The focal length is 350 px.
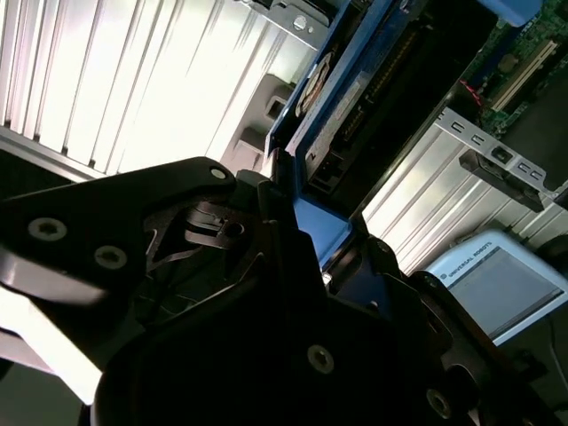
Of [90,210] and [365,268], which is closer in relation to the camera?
[90,210]

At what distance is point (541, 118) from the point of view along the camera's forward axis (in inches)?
15.66

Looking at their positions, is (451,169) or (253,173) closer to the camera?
(253,173)

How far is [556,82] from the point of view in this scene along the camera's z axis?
0.41 metres

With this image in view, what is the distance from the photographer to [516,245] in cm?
52.1

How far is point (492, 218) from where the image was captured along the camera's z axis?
1.750ft

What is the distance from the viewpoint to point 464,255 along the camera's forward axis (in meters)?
0.53

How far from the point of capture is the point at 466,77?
41.4 centimetres

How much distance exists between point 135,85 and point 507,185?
1.452 ft

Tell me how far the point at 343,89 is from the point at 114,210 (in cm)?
10.1

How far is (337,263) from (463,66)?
3.10 inches

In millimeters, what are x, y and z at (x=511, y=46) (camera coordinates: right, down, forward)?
(260, -187, 394)

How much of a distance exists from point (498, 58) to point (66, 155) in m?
0.58

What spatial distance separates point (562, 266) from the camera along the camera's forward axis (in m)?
0.55

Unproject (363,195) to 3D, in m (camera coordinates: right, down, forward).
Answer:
(0.030, -0.006, 0.132)

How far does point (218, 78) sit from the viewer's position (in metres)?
0.44

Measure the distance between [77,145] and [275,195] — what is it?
485mm

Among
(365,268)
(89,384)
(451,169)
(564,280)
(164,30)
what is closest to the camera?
(89,384)

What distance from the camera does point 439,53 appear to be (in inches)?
4.31

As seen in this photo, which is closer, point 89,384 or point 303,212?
point 89,384

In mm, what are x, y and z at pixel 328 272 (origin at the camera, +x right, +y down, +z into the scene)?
(18, 23, 135)

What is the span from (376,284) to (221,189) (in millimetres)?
55

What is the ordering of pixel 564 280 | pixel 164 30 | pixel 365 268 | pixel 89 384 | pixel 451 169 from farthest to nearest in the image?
pixel 564 280, pixel 451 169, pixel 164 30, pixel 365 268, pixel 89 384
